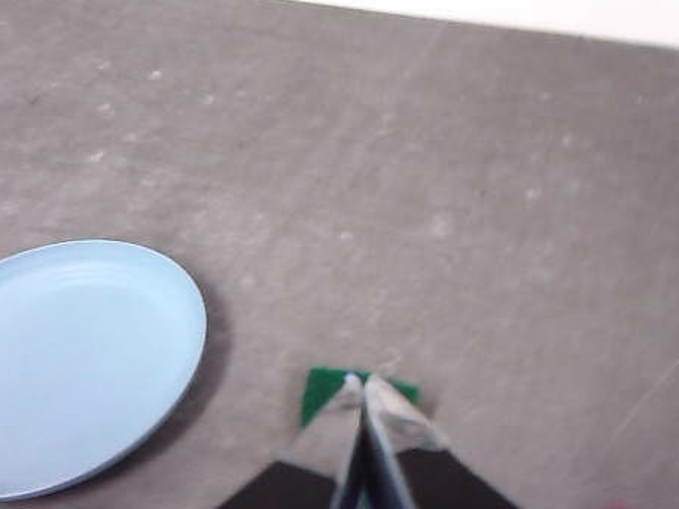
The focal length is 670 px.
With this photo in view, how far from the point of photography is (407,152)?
613 millimetres

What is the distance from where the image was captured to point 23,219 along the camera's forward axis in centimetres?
57.1

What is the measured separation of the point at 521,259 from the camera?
1.668 ft

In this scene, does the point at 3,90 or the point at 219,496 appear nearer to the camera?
the point at 219,496

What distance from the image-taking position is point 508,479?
384mm

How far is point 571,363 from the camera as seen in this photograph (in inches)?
17.24

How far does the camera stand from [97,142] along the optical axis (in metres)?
0.645

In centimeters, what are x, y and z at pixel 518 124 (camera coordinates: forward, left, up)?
(63.5, -17.0, 12.4)

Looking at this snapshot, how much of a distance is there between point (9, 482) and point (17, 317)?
0.433 feet

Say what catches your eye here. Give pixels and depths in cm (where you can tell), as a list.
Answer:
- plate [37, 363]: 45.3 cm
- cloth [323, 395]

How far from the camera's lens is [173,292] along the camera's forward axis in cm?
48.1

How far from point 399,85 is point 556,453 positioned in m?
0.424

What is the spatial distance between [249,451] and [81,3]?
0.687 meters

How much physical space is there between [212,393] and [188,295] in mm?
73

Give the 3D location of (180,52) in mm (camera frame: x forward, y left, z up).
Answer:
(764, 176, 225)

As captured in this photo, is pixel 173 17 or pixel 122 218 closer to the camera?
pixel 122 218

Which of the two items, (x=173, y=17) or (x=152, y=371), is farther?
(x=173, y=17)

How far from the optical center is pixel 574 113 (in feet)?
2.107
